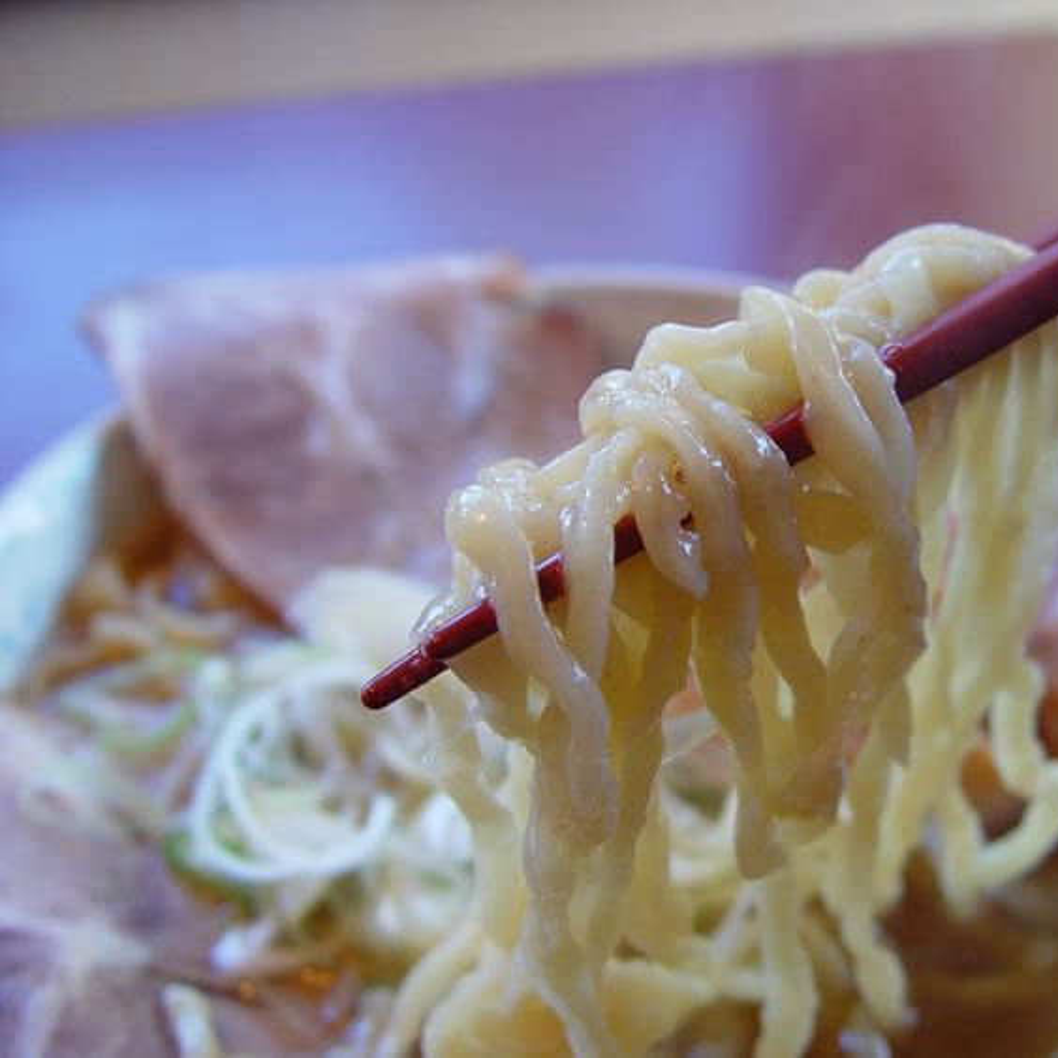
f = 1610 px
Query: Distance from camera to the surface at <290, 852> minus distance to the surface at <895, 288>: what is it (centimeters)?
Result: approximately 4.0 centimeters
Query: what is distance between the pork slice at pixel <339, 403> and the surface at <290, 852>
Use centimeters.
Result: approximately 8.7 centimeters
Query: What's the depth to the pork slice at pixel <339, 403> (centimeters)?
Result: approximately 27.3 centimeters
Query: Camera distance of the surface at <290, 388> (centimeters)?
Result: approximately 27.3 centimeters
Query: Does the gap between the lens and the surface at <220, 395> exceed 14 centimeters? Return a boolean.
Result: true
